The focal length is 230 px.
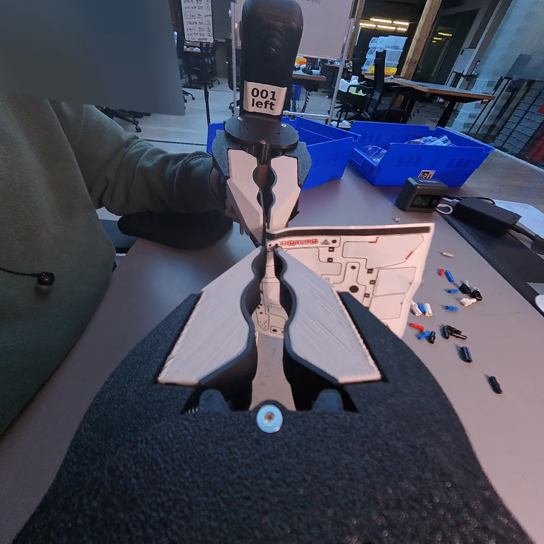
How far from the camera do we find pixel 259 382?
0.713 ft

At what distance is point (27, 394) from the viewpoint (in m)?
0.186

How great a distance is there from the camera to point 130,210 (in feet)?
1.219

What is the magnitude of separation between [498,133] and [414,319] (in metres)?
6.054

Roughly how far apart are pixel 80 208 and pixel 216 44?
22.093 feet

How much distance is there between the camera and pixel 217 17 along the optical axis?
252.2cm

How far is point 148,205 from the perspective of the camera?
36.6 centimetres

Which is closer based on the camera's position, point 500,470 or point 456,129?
point 500,470

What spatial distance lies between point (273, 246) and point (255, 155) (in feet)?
0.389

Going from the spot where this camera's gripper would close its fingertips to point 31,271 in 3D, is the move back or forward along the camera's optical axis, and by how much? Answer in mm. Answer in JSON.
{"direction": "forward", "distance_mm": 54}

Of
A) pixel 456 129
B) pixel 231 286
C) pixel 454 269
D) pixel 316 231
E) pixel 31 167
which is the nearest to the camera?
pixel 231 286

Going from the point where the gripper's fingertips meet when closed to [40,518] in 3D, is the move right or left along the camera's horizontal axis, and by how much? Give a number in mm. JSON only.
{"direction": "left", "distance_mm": 42}

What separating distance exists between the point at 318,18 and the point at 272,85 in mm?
2444

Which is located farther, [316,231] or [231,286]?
[316,231]

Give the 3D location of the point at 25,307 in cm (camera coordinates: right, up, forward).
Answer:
(-21.1, -3.1, 19.6)

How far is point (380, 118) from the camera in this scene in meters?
3.007

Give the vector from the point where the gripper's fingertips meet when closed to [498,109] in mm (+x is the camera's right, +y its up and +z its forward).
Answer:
(4085, 2917, 3958)

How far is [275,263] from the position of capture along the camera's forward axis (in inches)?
5.19

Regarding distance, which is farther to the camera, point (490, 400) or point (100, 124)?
point (100, 124)

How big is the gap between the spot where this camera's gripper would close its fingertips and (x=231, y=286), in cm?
5.9

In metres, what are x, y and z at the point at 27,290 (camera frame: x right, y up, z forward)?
(-0.214, -0.016, 0.200)

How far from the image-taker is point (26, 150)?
0.713ft

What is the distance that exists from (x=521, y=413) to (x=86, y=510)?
1.094 ft

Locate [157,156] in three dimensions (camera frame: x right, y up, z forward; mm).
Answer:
(-175, 176, 350)

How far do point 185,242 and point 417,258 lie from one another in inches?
11.77

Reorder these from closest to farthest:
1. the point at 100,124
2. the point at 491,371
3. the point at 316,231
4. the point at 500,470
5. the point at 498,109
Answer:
1. the point at 316,231
2. the point at 500,470
3. the point at 491,371
4. the point at 100,124
5. the point at 498,109

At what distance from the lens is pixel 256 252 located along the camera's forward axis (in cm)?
12.6
